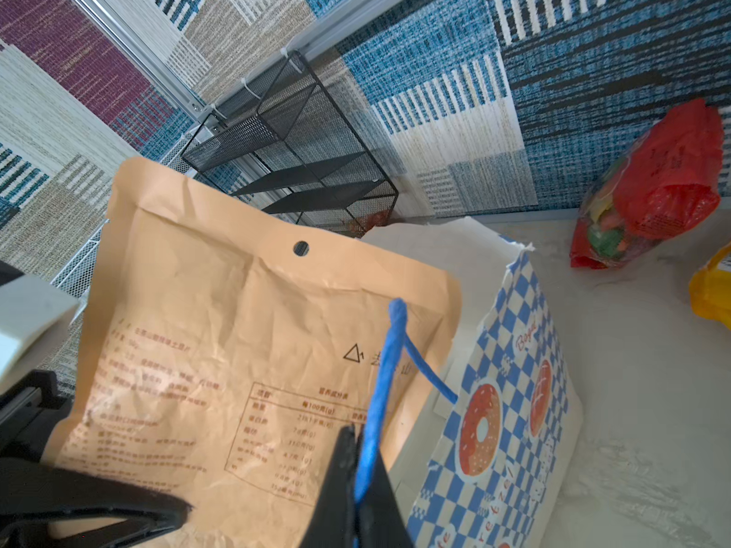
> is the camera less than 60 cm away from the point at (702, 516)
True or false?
true
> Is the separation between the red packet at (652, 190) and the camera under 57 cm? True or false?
true
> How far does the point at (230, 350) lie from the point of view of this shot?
around 13.9 cm
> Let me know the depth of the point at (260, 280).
around 14.6 cm
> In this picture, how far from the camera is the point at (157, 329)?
around 13.4 cm
